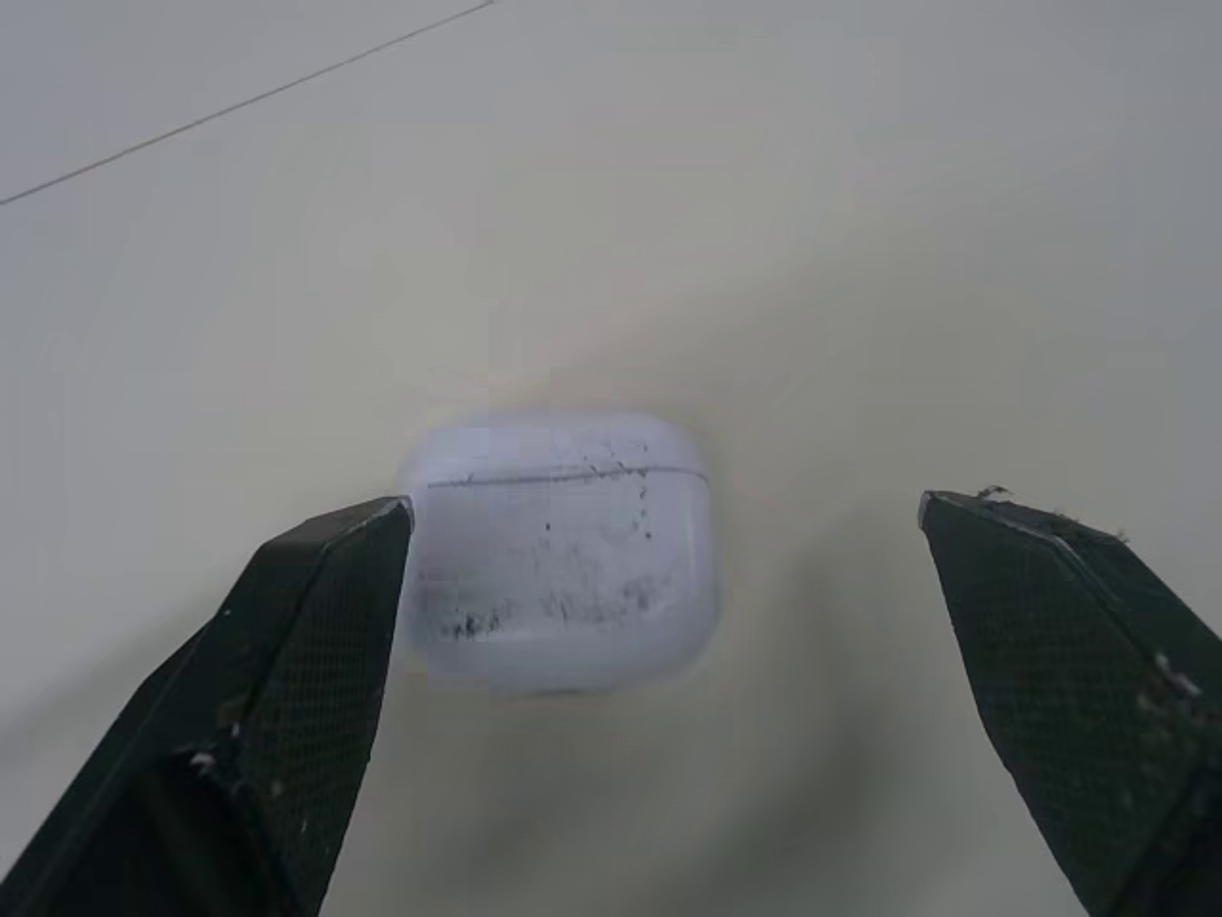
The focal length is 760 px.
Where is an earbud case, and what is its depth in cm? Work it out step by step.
Position in the image: (556, 553)
Edge pixels: (560, 413), (560, 690)
Span in pixels = 690 - 413 = 277 px
Physical span ~ 4.0 cm
Distance = focal length * physical span / span in pixels = 760 * 4.0 / 277 = 11.0 cm
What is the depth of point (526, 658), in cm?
9.9
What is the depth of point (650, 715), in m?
0.10
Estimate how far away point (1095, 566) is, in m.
0.07
